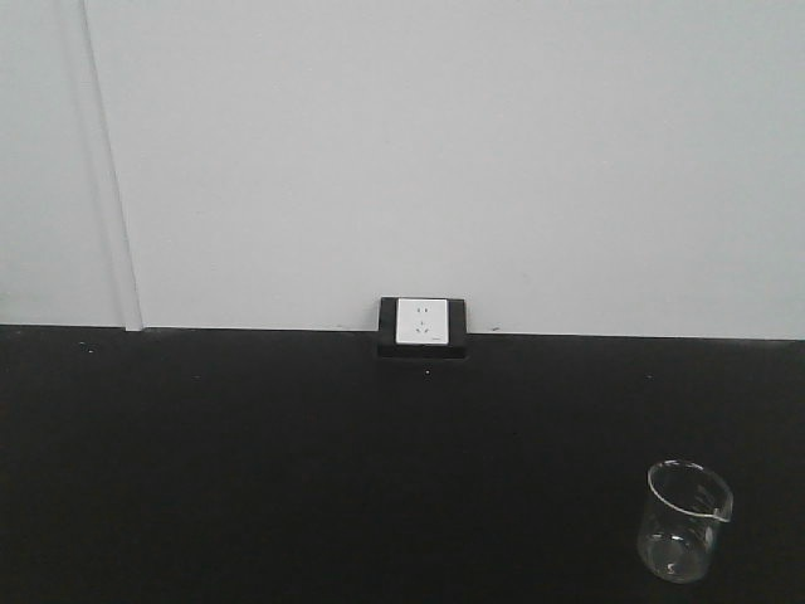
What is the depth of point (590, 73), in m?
0.905
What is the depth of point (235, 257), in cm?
103.9
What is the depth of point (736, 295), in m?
1.032
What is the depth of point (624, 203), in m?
0.983
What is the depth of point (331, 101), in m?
0.928
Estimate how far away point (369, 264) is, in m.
1.045
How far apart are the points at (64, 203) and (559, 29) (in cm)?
82.3
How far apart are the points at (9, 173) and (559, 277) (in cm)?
91.0
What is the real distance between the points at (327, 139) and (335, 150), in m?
0.021
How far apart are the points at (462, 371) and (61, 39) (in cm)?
78.3
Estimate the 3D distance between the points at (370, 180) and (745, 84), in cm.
56.7
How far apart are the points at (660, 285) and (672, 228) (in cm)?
10.0
